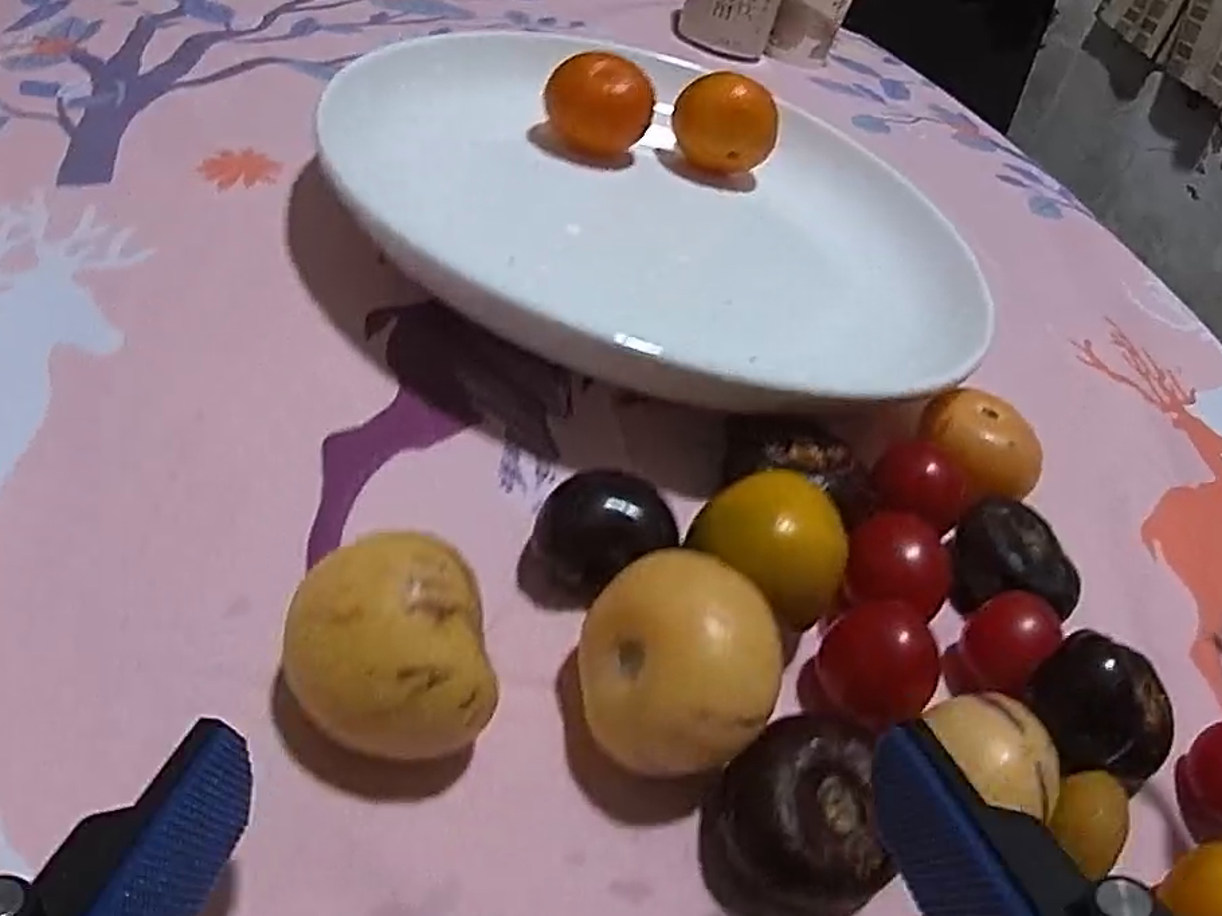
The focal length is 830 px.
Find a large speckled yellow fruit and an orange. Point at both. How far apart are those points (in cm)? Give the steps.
Large speckled yellow fruit: pixel (387, 668), depth ≈ 13.1 cm
Orange: pixel (723, 116), depth ≈ 31.6 cm
Difference in the image plane ≈ 21.4 cm
Depth difference = 31.6 - 13.1 = 18.5 cm
Total distance = √(difference in the image plane² + depth difference²) = √(21.4² + 18.5²) = 28.3 cm
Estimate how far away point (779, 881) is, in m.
0.138
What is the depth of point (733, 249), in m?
0.301
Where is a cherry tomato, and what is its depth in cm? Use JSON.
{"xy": [880, 668], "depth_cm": 16.6}
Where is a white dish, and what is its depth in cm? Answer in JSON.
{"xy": [806, 286], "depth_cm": 29.5}
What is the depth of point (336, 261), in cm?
24.9
